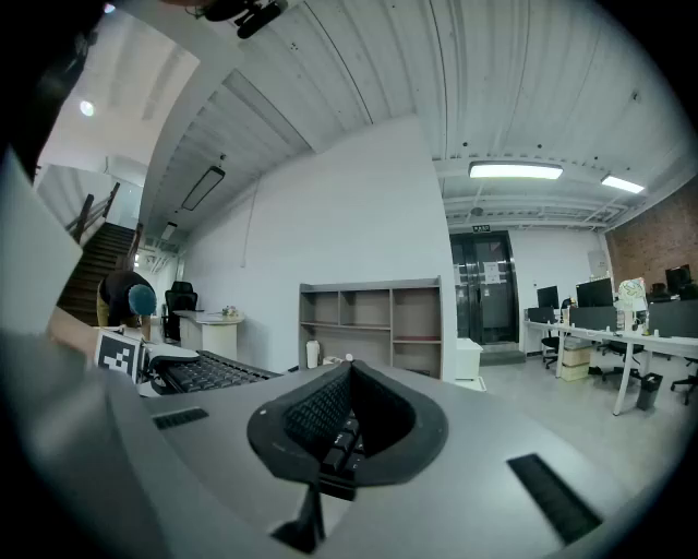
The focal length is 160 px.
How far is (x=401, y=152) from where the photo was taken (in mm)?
1080

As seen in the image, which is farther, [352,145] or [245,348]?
[245,348]

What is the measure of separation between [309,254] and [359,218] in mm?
478

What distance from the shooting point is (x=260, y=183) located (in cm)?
182.8

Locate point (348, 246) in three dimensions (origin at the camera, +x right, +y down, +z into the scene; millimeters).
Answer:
(-26, -234, 1137)

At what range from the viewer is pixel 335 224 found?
1212 millimetres

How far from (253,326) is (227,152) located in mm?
2088

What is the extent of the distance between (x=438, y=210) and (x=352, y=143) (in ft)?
3.533

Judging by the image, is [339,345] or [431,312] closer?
[431,312]

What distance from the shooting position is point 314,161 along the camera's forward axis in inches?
57.39

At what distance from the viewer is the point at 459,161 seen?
1.543 metres

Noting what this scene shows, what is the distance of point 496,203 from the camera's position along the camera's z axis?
6.856 feet

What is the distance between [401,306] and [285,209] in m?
1.401

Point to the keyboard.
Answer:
(207, 373)

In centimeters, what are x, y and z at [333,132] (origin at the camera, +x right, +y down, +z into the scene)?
(-20.1, -155.4, 139.4)

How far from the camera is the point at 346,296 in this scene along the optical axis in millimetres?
1027

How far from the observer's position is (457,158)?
5.051 ft

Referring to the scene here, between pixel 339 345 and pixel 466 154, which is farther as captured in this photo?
pixel 466 154

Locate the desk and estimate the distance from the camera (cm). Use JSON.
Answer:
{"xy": [371, 326], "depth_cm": 86.7}
